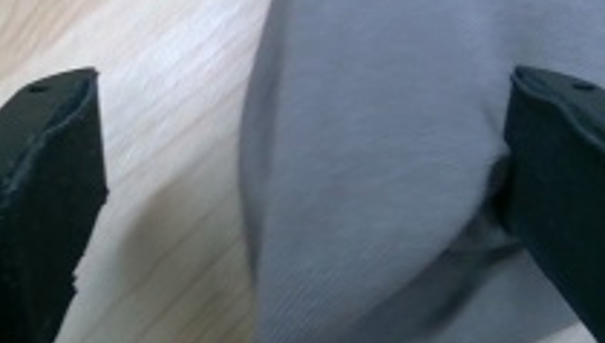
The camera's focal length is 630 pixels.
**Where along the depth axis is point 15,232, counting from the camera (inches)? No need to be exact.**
3 in.

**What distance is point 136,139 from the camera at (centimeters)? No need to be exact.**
12 cm.

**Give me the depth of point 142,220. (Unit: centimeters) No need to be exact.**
12 cm.

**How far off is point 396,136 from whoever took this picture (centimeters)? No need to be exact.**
10 cm.

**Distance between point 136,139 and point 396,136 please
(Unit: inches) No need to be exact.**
2 in.

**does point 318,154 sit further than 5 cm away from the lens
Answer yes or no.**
Yes.

